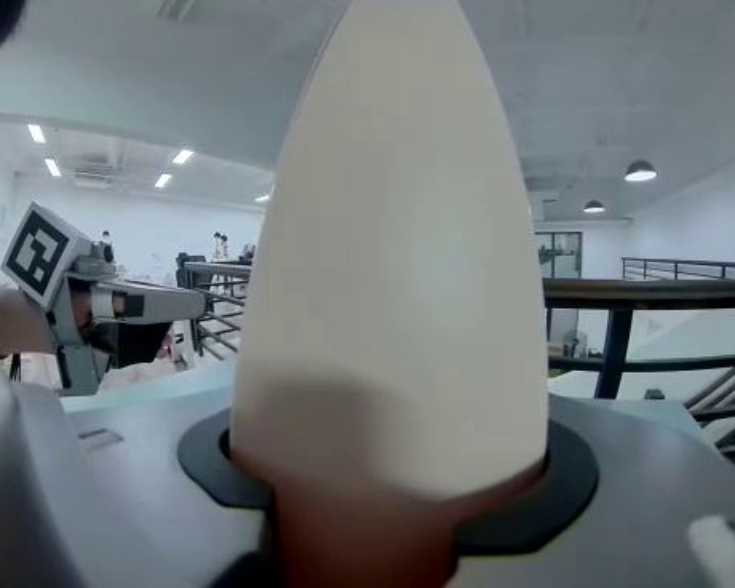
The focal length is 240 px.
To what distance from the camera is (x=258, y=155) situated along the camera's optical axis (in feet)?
8.149

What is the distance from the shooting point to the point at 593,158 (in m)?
3.043

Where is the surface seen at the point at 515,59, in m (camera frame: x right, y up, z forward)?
(1.762, 2.774, 1.789)

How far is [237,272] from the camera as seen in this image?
143.0 cm

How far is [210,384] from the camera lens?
1.862ft

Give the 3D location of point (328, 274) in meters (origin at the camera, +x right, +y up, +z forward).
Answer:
(-0.009, 0.005, 0.055)

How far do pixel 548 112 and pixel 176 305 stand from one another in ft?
14.921

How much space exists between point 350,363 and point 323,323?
0.011m

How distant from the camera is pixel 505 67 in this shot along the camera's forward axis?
6.426 feet

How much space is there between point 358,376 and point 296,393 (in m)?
0.016

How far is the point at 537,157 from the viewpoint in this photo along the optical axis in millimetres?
3614

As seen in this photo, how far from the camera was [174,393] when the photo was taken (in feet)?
1.661

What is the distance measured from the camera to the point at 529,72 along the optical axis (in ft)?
6.238

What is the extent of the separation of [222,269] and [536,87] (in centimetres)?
418.5

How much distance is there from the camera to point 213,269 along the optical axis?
166.4cm

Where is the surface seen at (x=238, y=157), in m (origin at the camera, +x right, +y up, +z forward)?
(-1.516, 1.522, 2.361)
